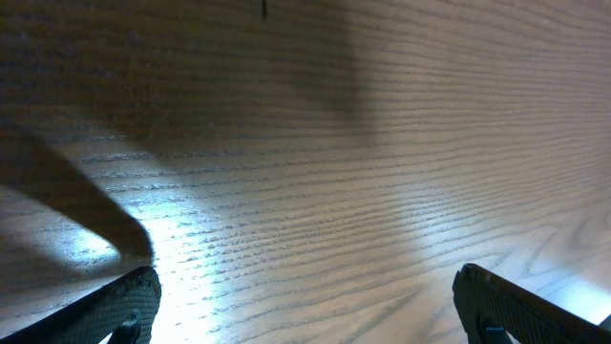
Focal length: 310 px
The camera's distance to point (20, 279) comes out to 85mm.
The range from the camera to point (211, 312) is 121mm.
Seen from the camera, point (225, 92) lies at a depth of 98mm.
The image puts point (548, 23) at a depth of 179mm.
